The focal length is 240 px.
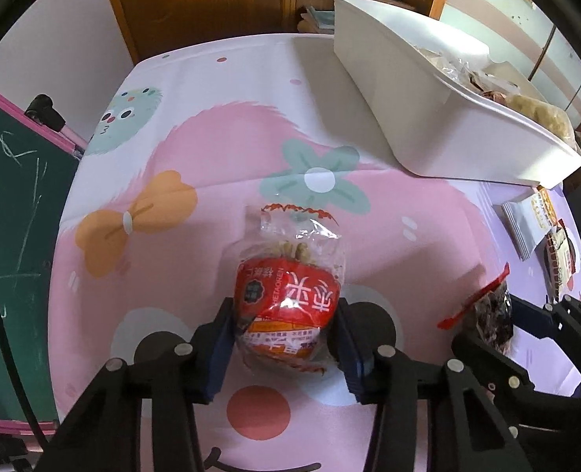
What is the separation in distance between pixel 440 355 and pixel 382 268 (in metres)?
0.07

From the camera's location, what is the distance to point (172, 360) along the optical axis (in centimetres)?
6.7

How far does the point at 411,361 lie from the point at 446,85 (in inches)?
5.09

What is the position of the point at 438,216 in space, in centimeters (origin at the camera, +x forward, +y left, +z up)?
(15.4, -10.9, 1.5)

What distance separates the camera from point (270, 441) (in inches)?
3.76

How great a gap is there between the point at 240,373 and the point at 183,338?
0.04 m

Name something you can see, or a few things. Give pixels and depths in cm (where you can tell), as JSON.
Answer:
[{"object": "pink cartoon tablecloth", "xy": [211, 142], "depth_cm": 17.4}, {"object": "green chalkboard", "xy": [3, 213]}, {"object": "red-labelled clear snack packet", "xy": [288, 292]}, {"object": "dark packet", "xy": [487, 315]}]

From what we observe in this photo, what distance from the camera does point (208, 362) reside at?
2.74 inches

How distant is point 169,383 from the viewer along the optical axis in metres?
0.06

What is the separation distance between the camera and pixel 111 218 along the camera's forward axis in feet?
0.48

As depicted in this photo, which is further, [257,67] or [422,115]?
[257,67]

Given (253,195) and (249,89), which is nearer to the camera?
(253,195)

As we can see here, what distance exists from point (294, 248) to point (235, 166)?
8.6 cm

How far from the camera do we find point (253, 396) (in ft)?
0.35

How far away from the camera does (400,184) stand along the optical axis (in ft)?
0.53

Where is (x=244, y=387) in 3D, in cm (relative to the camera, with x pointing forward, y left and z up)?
(10.9, 2.4, -8.0)

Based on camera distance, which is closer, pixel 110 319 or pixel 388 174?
pixel 110 319

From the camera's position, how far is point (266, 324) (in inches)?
3.68
